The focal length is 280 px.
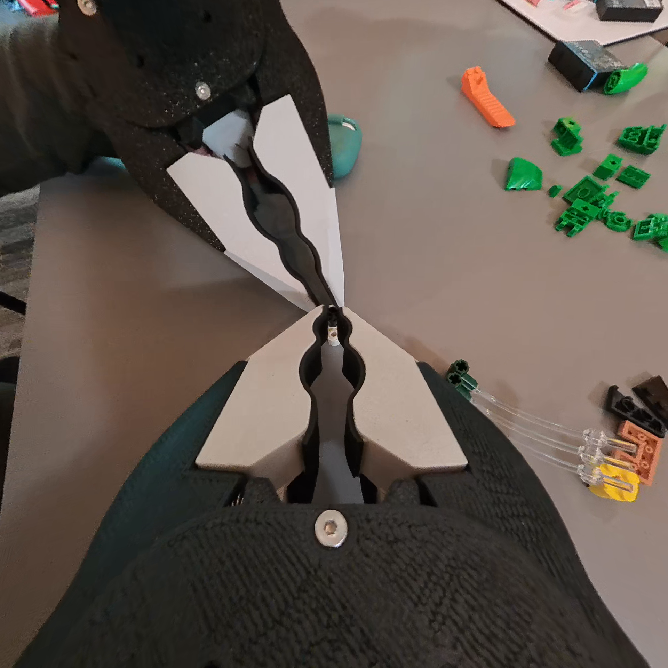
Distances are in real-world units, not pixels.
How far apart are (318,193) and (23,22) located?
20.6cm

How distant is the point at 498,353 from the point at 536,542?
0.125 m

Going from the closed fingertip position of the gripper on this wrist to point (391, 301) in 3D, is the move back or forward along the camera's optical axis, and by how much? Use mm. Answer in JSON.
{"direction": "forward", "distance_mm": 22}

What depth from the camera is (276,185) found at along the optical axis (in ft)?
0.448

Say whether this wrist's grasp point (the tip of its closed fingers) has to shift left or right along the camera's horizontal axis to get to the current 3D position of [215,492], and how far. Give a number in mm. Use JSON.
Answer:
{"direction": "left", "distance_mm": 25}

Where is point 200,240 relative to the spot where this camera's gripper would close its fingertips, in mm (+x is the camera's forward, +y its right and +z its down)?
(46, -94, -53)

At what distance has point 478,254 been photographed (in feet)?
0.611

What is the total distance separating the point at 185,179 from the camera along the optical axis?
0.126 metres

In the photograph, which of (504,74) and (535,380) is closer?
(535,380)

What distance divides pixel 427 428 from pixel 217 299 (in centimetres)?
15.3

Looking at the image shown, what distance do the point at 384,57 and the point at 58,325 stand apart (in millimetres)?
366

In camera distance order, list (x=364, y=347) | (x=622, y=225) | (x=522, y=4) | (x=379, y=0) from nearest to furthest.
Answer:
(x=364, y=347)
(x=622, y=225)
(x=522, y=4)
(x=379, y=0)

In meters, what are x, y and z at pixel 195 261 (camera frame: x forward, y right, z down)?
(0.192, -0.095, -0.050)

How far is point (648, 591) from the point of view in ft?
0.385

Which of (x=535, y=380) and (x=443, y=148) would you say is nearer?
(x=535, y=380)

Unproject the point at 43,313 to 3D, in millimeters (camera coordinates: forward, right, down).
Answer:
(180, -187, -13)

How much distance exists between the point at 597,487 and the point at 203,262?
0.817ft

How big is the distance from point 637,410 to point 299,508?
18.4 cm

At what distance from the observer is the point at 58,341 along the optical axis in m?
0.172

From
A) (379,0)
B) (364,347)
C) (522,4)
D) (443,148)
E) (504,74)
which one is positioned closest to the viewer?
(364,347)

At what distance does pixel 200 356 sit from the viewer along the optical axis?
16.5 cm

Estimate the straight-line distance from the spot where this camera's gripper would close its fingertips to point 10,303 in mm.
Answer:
871

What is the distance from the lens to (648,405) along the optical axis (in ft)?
0.476

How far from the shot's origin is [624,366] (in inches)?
6.07

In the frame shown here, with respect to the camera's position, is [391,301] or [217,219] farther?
[391,301]

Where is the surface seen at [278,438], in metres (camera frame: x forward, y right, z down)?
(0.070, -0.014, 0.026)

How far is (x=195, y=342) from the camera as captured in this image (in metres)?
0.169
